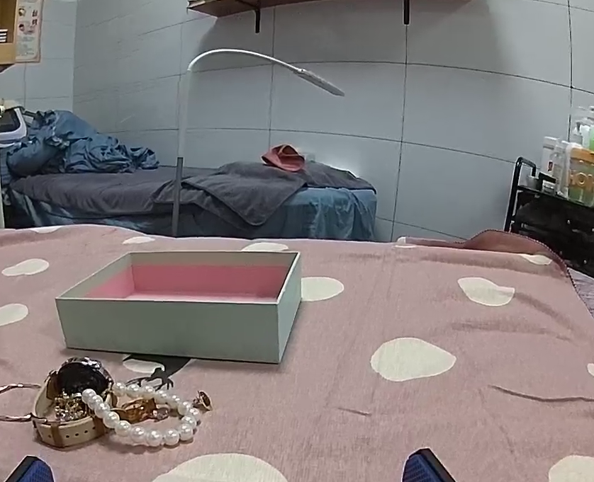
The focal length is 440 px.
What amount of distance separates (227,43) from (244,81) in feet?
0.784

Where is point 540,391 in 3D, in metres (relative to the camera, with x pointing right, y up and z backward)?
(0.183, -0.098, -0.270)

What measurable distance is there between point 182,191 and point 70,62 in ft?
7.687

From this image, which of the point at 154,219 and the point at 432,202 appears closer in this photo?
the point at 154,219

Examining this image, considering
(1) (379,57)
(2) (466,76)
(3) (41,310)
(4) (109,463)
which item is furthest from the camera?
(1) (379,57)

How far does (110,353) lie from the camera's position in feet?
1.119

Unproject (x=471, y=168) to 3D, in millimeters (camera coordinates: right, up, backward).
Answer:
(609, 274, -1424)

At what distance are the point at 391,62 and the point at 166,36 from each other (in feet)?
4.266

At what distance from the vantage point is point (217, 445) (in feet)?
0.721

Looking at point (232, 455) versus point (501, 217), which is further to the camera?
point (501, 217)

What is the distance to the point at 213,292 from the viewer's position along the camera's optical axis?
0.477 meters

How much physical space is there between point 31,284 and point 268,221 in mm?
690

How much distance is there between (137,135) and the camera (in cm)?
238.5

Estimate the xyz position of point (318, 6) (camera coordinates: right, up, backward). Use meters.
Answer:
(0.124, 0.993, -1.641)

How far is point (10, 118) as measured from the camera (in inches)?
83.09

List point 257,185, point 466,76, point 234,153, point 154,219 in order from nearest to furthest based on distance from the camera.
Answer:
1. point 257,185
2. point 154,219
3. point 466,76
4. point 234,153

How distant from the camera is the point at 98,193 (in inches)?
56.76

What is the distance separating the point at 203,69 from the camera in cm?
203.1

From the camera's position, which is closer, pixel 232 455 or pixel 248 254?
pixel 232 455

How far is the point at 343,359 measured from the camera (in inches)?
12.97

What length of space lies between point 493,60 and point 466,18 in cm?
18.3

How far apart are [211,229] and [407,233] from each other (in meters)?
0.788

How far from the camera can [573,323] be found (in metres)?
0.405
